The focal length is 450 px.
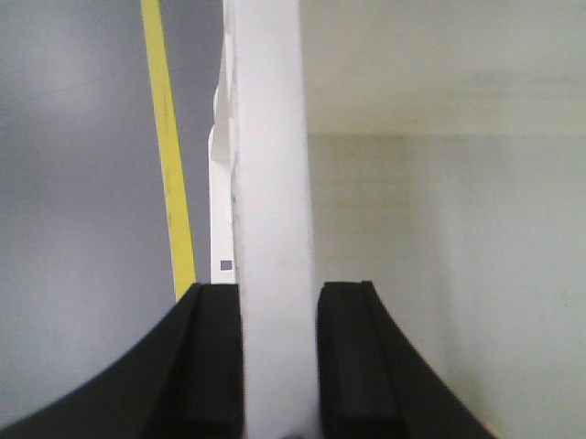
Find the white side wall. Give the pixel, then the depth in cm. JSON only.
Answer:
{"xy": [270, 165], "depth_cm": 9.4}

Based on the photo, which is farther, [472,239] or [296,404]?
[472,239]

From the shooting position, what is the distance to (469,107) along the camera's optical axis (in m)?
0.30

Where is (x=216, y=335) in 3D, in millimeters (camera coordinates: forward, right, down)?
(95, -14, 29)

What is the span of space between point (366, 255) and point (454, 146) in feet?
0.35

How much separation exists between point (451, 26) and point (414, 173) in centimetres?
14.1

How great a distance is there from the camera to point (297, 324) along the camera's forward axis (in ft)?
0.28

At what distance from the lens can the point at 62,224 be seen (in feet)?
3.45

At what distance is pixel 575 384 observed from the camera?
328 millimetres

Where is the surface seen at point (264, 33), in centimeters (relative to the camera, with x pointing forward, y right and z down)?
(9.9, -0.4, -3.6)

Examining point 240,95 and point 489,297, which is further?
point 489,297

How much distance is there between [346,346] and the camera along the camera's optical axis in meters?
0.09

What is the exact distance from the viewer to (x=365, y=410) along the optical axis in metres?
0.07

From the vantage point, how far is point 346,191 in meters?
0.34

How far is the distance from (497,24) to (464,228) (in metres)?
0.16

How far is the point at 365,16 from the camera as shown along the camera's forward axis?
0.650ft

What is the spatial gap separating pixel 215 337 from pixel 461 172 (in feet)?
0.97
